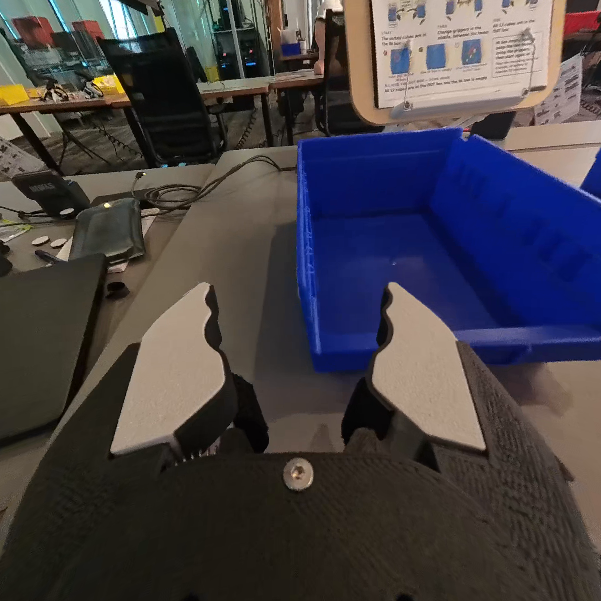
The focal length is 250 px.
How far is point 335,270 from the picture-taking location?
30.1 centimetres

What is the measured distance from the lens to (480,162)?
0.285 metres

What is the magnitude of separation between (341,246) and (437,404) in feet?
0.935

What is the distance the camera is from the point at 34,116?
418.3cm

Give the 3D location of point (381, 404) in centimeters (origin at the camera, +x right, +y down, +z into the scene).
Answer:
(2.2, 2.8, 6.8)

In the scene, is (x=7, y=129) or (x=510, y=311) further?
(x=7, y=129)

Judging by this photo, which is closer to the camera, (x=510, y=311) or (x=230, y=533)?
(x=230, y=533)

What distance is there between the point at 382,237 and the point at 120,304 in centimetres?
36.1

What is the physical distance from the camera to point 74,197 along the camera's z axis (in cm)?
51.7

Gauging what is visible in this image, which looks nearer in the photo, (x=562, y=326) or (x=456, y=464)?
(x=456, y=464)

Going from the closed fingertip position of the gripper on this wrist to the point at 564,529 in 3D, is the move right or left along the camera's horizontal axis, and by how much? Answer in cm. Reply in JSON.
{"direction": "right", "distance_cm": 4.8}

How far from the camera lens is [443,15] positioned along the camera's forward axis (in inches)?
14.76

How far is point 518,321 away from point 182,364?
0.282 m

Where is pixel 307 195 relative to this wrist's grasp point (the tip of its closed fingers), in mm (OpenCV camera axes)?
(11, -134, 201)

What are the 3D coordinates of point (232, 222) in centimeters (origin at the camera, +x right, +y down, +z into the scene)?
(-10.8, -12.5, 40.1)

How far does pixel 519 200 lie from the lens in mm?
236

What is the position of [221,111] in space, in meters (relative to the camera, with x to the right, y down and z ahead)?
(-0.573, -1.364, 1.821)

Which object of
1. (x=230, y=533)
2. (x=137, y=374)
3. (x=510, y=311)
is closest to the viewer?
(x=230, y=533)

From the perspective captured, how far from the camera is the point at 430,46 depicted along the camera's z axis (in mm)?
383

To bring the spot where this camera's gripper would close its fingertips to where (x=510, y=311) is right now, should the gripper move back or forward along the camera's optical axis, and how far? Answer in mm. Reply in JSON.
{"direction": "forward", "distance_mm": 97}

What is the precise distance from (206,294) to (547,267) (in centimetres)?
26.5

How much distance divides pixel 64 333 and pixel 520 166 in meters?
0.491

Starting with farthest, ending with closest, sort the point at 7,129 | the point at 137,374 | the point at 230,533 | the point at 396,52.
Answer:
1. the point at 7,129
2. the point at 396,52
3. the point at 137,374
4. the point at 230,533

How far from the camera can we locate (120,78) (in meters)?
1.526

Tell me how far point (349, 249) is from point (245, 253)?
13.8 centimetres

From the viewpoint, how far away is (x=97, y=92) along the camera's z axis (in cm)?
198.5

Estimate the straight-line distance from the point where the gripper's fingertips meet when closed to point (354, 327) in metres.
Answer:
0.117
